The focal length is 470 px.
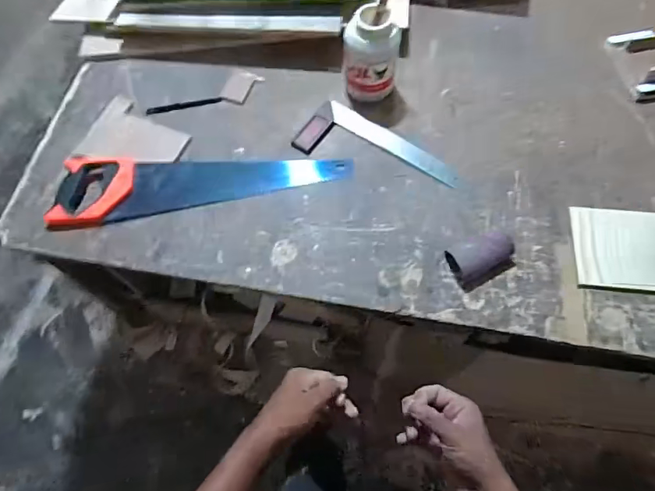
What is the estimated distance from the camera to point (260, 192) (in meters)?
0.831

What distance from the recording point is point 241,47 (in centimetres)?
95.2

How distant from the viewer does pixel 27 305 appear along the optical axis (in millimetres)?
1616

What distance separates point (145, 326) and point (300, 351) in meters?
0.549

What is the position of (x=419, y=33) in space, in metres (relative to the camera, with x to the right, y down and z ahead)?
(0.190, -0.440, 0.970)

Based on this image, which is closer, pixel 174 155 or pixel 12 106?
pixel 174 155

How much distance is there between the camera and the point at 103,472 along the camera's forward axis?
140.1 cm

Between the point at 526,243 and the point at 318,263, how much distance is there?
1.152 ft

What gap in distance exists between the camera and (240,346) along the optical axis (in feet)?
4.766

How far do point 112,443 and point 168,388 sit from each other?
0.734ft

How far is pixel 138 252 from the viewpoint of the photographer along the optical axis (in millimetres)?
786

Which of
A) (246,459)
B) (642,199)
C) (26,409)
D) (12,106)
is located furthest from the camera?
(12,106)

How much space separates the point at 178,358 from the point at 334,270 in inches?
36.04

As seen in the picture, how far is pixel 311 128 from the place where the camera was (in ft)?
2.888

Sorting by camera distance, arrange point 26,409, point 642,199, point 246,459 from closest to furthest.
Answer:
point 246,459 → point 642,199 → point 26,409

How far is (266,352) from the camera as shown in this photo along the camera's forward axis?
1431 millimetres

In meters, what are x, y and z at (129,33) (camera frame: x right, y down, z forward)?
(-0.392, -0.421, 0.928)

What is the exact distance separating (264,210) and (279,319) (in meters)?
0.633

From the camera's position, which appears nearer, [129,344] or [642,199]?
[642,199]

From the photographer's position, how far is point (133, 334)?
5.020 feet

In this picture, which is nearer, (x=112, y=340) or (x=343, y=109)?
(x=343, y=109)

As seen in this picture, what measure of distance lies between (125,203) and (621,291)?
2.749 ft

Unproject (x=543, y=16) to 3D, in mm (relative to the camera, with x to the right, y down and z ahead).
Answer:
(425, -450, 920)
